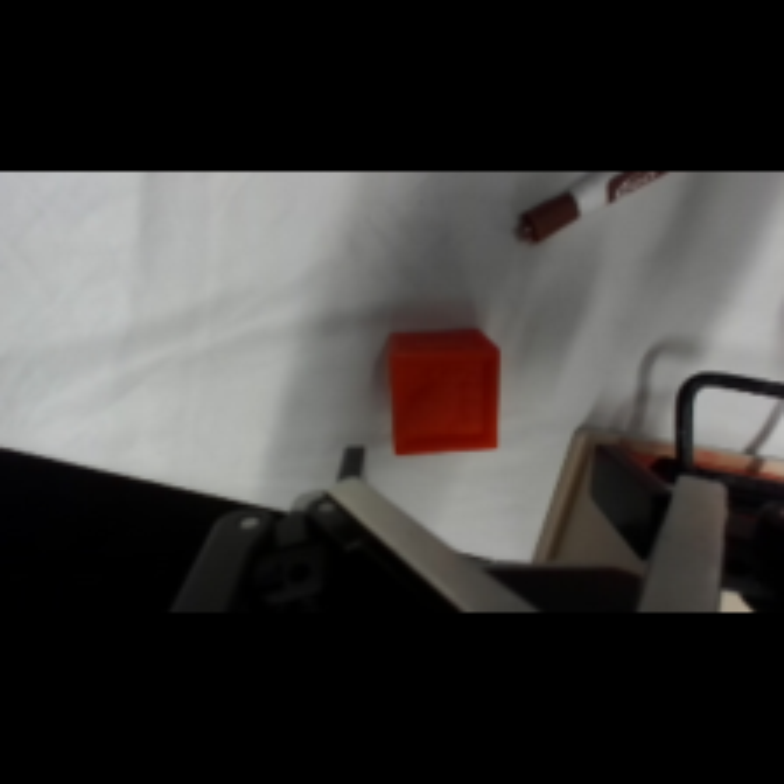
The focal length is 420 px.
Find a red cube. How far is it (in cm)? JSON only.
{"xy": [442, 390], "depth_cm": 21.9}
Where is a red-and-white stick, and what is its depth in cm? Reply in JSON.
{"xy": [551, 215], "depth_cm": 22.6}
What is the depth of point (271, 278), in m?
0.24
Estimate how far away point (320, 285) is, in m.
0.25
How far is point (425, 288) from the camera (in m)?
0.25
